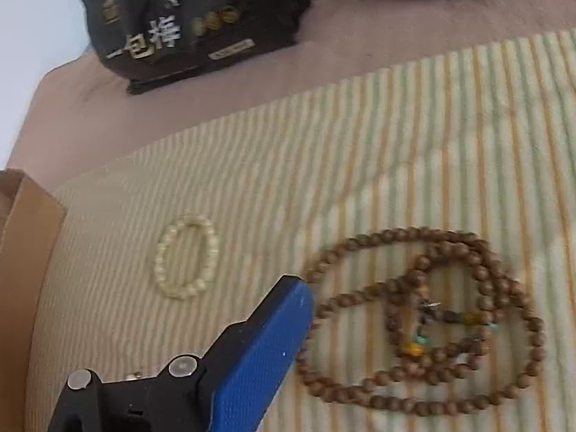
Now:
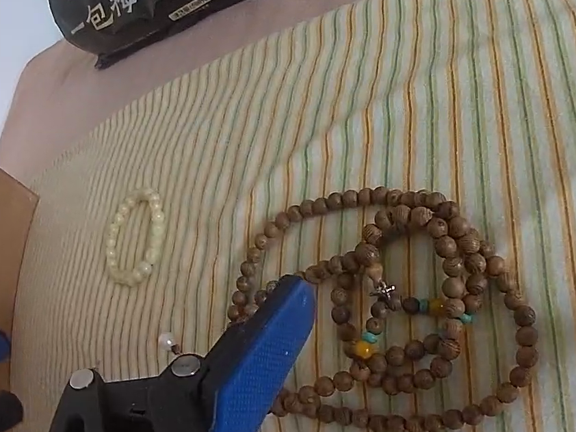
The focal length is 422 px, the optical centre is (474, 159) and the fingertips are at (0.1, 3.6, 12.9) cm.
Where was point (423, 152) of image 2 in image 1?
[457, 200]
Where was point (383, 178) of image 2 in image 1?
[425, 220]
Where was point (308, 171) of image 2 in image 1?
[360, 211]
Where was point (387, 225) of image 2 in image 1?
[434, 256]
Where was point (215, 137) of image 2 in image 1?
[269, 175]
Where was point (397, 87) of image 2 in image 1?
[434, 145]
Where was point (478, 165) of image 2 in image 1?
[500, 212]
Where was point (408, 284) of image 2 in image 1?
[446, 301]
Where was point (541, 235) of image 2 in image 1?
[548, 266]
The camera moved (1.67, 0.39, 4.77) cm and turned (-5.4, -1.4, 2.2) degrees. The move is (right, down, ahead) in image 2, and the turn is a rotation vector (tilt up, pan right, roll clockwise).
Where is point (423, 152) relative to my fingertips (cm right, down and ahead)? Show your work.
In image 1: (457, 200)
Lens distortion: small
With the camera's turn undone = (457, 200) rotated by (5.4, 1.4, -2.2) degrees = (468, 161)
Parallax in x = 468 − 423 = 45 px
Pixels from centre = 468 − 474 = -6 px
Depth = (focal length × move right − pixels from centre × move ahead) / parallax = (422 × 1.67 − (-6) × 4.77) / 45 = (704.74 − (-28.62)) / 45 = 733.36 / 45 = 16.3 cm
Right of the camera = (x − centre x) × depth / focal length = (423 − 474) × 16.3 / 422 = -2.0 cm
Down from the camera = (y − centre y) × depth / focal length = (152 − 159) × 16.3 / 422 = -0.3 cm
From the fingertips = (right, down, depth) − fingertips = (-2.0, -0.3, 16.3) − (0.1, 3.6, 12.9) = (-2.1, -3.9, 3.4) cm
Between the fingers? no
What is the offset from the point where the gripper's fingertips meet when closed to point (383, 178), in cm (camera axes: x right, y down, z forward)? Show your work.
In image 1: (425, 220)
Lens distortion: small
With the camera's turn undone = (425, 220) rotated by (5.4, 1.4, -2.2) degrees = (437, 181)
Parallax in x = 437 − 383 = 54 px
Pixels from centre = 437 − 474 = -37 px
Depth = (focal length × move right − pixels from centre × move ahead) / parallax = (422 × 1.67 − (-37) × 4.77) / 54 = (704.74 − (-176.49)) / 54 = 881.23 / 54 = 16.3 cm
Right of the camera = (x − centre x) × depth / focal length = (383 − 474) × 16.3 / 422 = -3.5 cm
Down from the camera = (y − centre y) × depth / focal length = (178 − 159) × 16.3 / 422 = 0.7 cm
From the fingertips = (right, down, depth) − fingertips = (-3.5, 0.7, 16.3) − (0.1, 3.6, 12.9) = (-3.6, -2.9, 3.4) cm
Between the fingers? no
